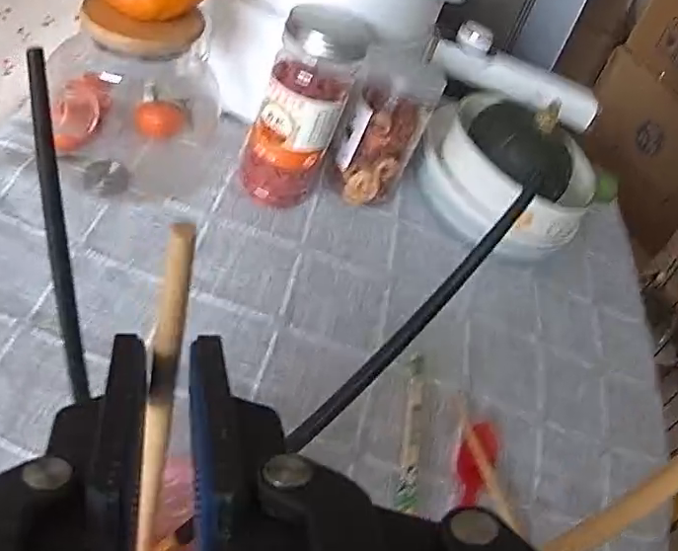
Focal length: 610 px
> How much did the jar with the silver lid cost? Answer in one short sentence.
The photo doesn't show what the jar cost.
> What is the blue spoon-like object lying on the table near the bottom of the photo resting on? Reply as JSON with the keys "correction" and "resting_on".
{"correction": "The spoon-like object is red, not blue.", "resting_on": "a grey tablecloth with pale lines"}
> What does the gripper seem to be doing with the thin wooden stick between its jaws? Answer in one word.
Holding
> The green squash @ column 523, row 164 — depth, in cm? Digits only.
47.2
